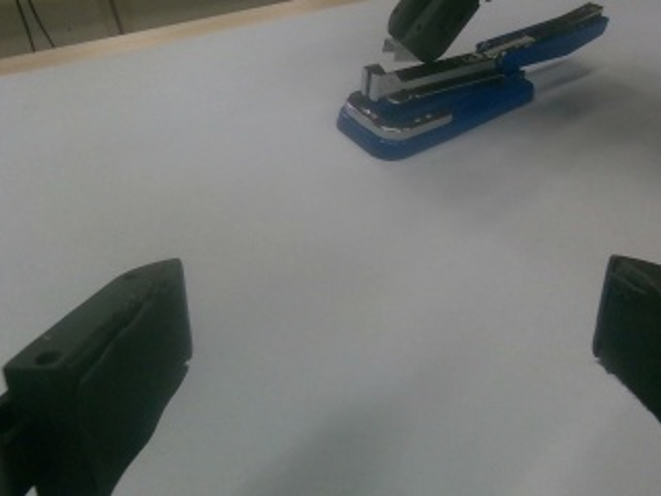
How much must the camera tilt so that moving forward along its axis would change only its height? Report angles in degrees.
44
